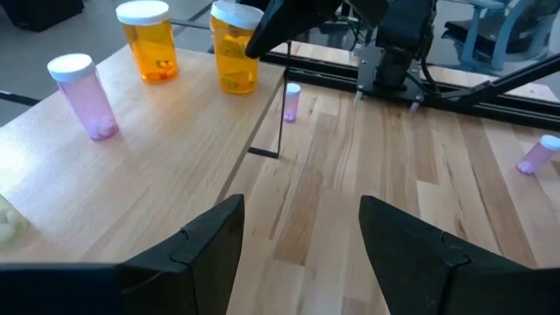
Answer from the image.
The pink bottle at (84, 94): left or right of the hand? Left, judging by the image.
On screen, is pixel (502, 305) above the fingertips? No.
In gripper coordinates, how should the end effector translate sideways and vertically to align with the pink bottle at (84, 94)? Move the gripper 15.1cm left and 3.1cm up.
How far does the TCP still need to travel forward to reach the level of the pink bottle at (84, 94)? Close to 10.6cm.
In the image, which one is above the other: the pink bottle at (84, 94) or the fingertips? The pink bottle at (84, 94) appears above the fingertips in the image.
